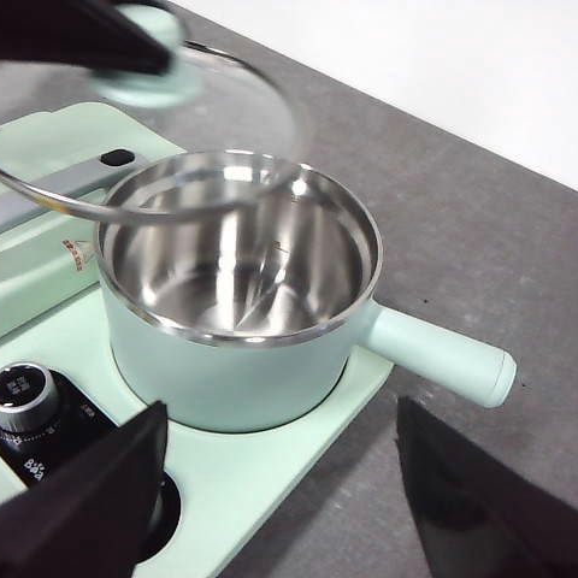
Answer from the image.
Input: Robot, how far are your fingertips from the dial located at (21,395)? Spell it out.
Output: two hundred thirteen millimetres
